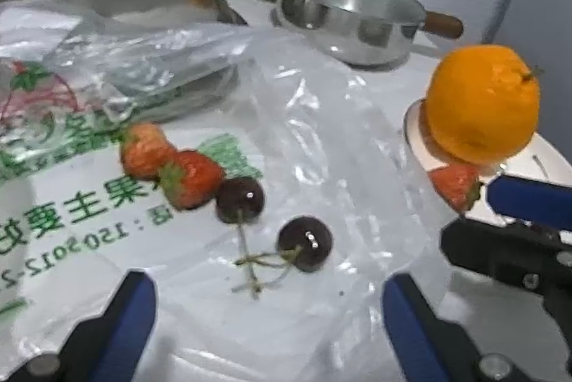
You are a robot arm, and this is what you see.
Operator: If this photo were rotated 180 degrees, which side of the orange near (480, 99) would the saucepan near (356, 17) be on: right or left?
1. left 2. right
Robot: 2
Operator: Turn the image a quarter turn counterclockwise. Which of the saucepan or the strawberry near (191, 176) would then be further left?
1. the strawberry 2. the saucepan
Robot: 2
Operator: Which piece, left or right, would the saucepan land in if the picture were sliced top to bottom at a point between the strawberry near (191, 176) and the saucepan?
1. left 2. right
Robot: 2
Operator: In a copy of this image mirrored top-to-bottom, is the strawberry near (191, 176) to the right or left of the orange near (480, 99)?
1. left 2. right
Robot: 1
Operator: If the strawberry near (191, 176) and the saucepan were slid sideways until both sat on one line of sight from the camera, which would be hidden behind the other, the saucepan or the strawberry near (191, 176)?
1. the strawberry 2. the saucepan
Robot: 2
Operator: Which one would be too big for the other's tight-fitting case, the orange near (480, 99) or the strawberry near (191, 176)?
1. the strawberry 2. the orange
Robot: 2
